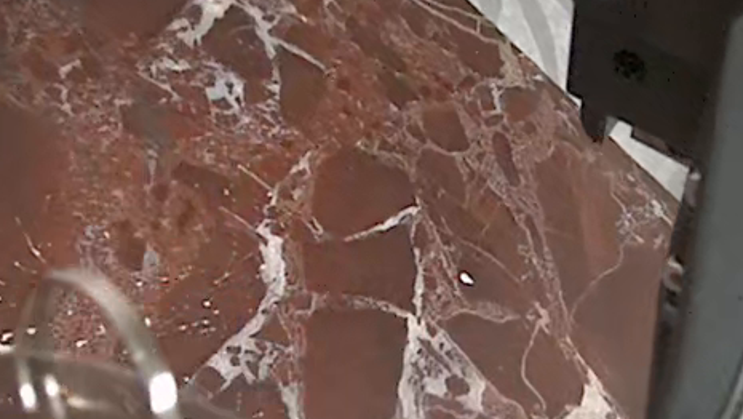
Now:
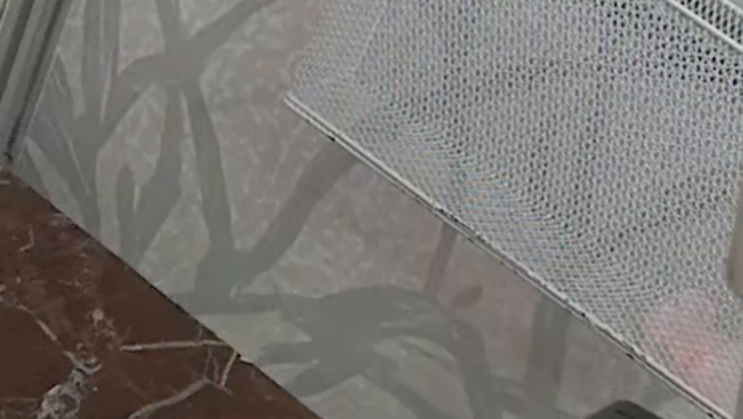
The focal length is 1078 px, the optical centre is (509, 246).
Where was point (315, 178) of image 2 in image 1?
out of view
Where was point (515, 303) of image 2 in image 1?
out of view
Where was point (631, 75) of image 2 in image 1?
out of view
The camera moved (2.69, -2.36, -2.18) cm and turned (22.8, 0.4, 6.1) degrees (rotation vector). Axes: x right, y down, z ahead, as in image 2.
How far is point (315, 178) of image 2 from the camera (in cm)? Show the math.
Match in image 1: out of view, so can't triangulate
Depth by eye ≈ 80.8 cm
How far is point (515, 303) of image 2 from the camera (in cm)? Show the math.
Match in image 1: out of view, so can't triangulate
Depth by eye ≈ 77.8 cm
